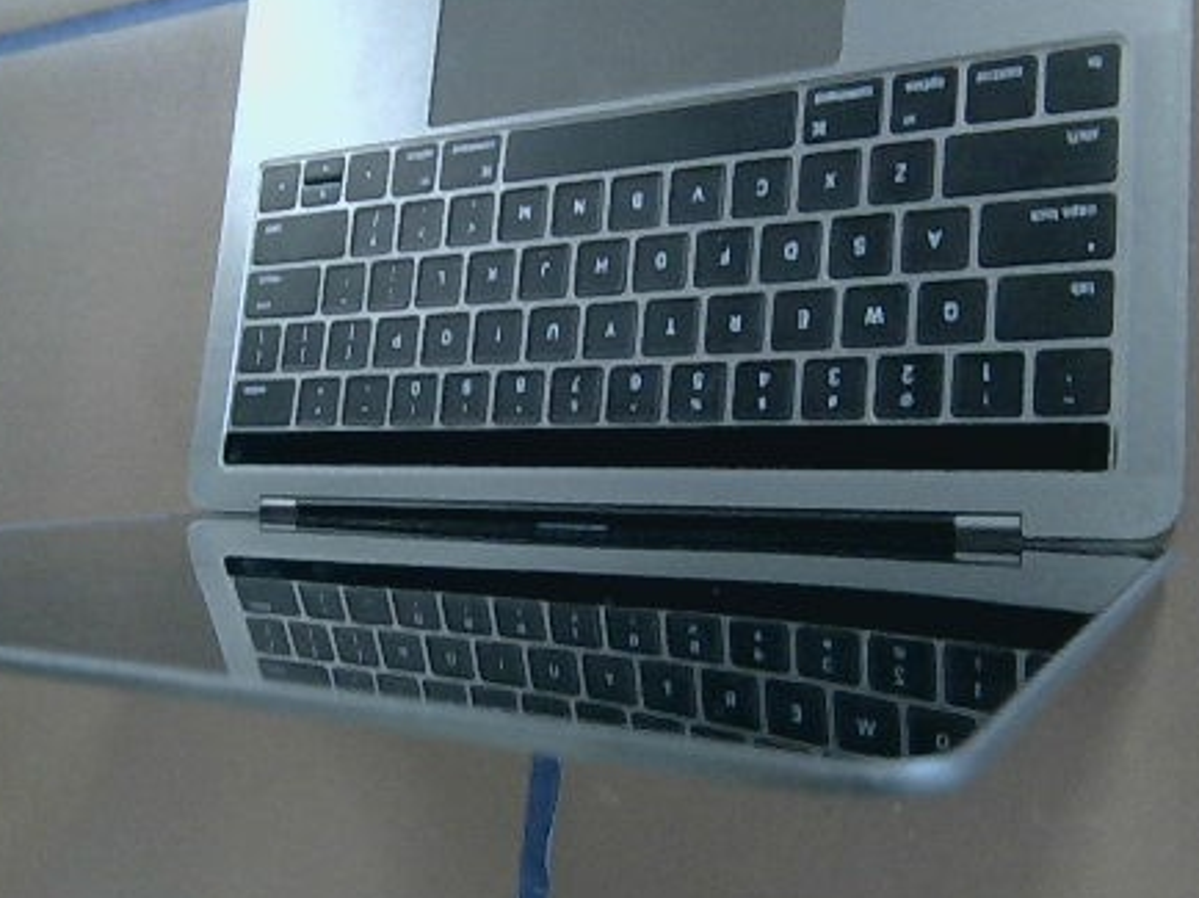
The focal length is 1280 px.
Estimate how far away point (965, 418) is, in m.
0.307
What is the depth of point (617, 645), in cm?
15.0
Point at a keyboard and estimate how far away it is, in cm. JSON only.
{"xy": [868, 261], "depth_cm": 32.6}
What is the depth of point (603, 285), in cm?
36.4
